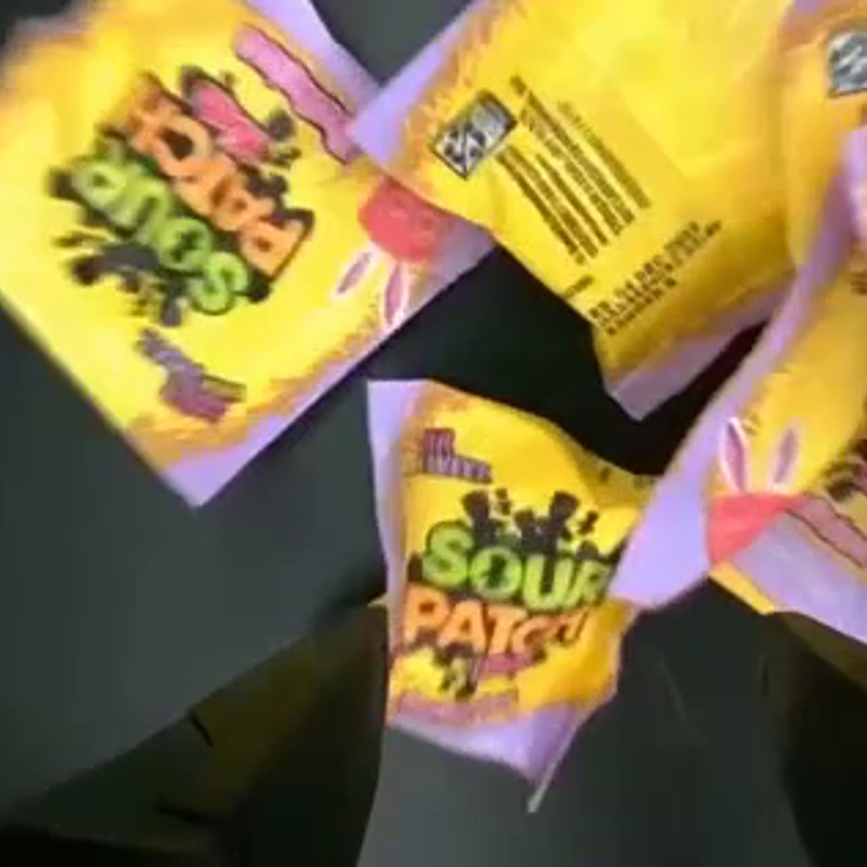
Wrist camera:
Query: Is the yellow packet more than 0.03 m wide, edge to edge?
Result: Yes
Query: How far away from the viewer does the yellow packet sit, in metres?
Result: Maybe 0.152 m.
